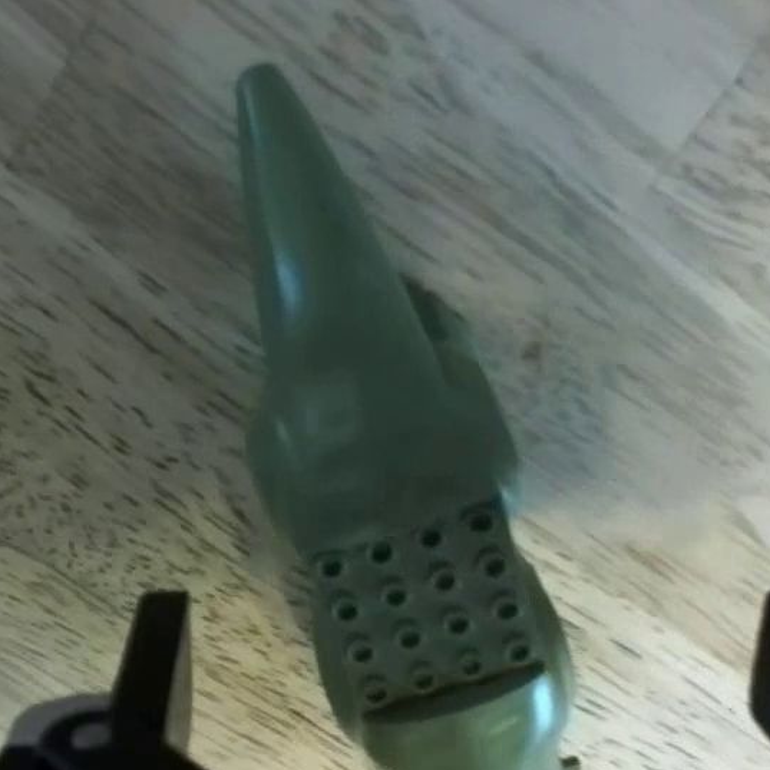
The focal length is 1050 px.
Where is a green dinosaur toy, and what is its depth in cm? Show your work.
Position in the image: (380, 453)
Edge pixels: (263, 508), (508, 426)
Apparent size = sqrt((508 - 263)^2 + (508 - 426)^2) = 258 px
True size ≈ 4.0 cm
Depth = focal length * true size / apparent size = 1050 * 4.0 / 258 = 16.3 cm
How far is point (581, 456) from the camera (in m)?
0.209
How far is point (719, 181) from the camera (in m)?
0.191
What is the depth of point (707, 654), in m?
0.225
